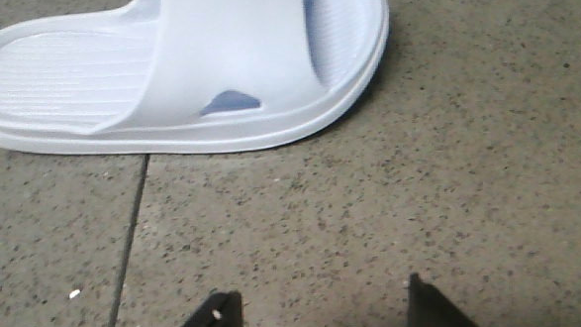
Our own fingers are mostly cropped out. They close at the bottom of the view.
In the wrist camera, up or down from the end effector centerline, how far is the slipper at [228, 58]?
=> On the wrist cam picture, the slipper at [228, 58] is away from where the fingers aim, vertically, by 4.7 centimetres up.
What direction, left or right, puts the gripper in line with the slipper at [228, 58]?
=> The slipper at [228, 58] lies to the gripper's left.
How much reach is still needed along the approach axis to get level with the slipper at [228, 58]?
=> The gripper's remaining advance to be level with the slipper at [228, 58] is 15.1 centimetres.
